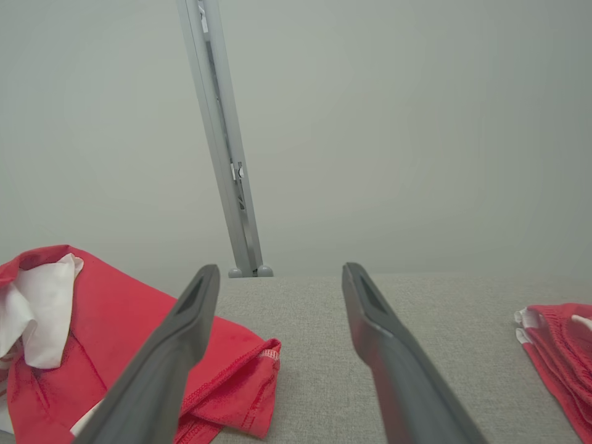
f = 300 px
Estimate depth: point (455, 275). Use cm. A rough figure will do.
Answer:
40
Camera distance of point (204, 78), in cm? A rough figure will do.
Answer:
61
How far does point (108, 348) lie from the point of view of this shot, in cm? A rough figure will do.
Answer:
26
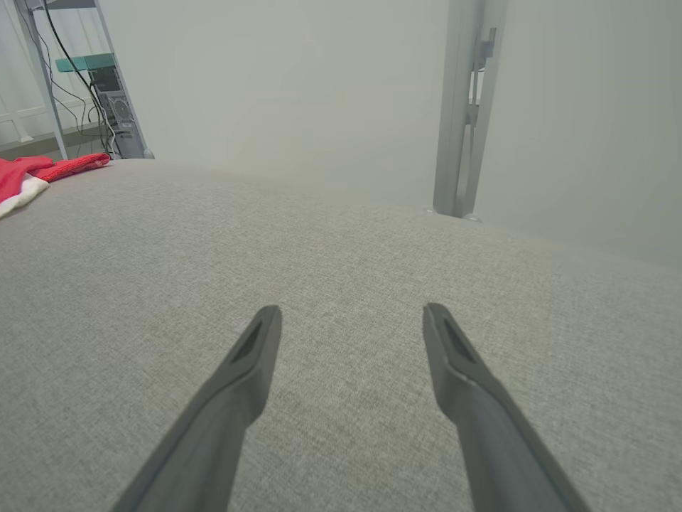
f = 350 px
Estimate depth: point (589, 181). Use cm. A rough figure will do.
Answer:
46
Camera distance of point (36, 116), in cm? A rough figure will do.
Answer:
193
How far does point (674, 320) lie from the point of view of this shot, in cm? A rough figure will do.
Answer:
18
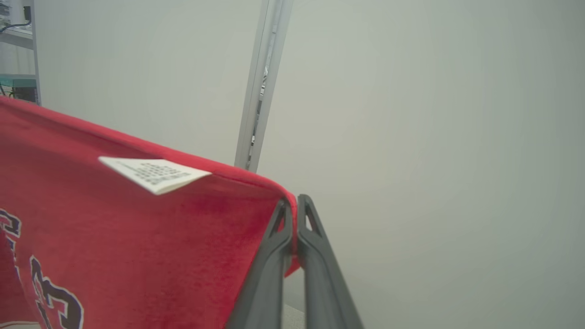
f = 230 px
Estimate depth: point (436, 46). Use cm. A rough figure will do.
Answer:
50
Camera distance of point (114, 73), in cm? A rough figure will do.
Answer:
72
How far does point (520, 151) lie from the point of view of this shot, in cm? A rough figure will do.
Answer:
50
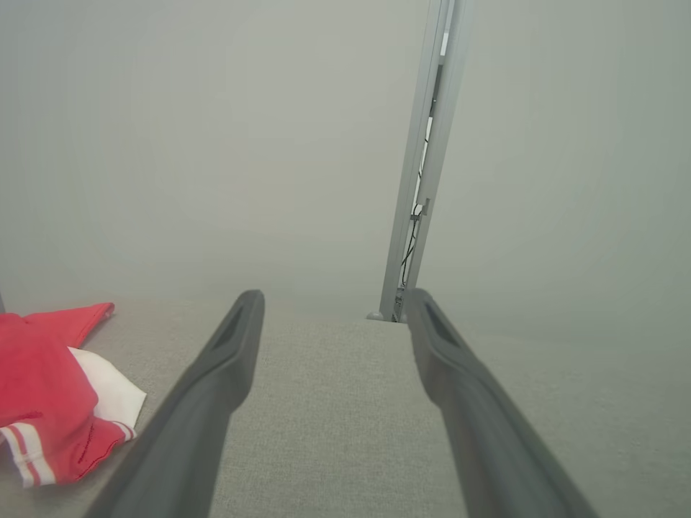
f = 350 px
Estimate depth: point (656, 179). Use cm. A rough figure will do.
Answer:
67
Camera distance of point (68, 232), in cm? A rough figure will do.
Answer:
74
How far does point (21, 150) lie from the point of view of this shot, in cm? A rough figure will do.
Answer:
67
